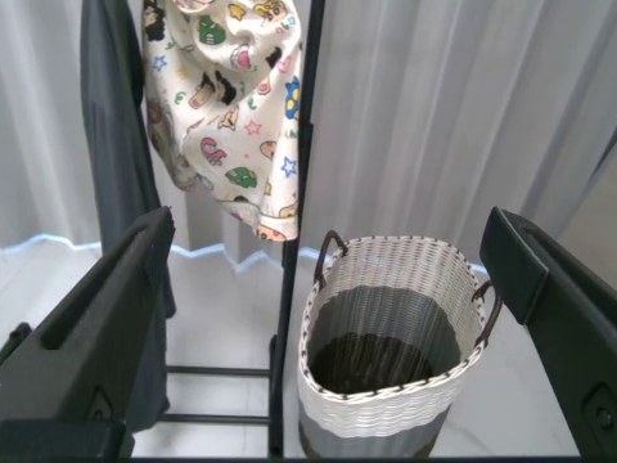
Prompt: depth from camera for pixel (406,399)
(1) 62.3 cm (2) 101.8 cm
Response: 1

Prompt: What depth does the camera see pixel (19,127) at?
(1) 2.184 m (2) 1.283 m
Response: 2

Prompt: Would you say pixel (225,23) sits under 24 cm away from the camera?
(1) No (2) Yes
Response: 1

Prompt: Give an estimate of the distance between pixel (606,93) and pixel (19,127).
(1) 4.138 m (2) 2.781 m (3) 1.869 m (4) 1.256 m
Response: 3

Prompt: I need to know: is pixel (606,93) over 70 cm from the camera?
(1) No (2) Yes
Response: 2

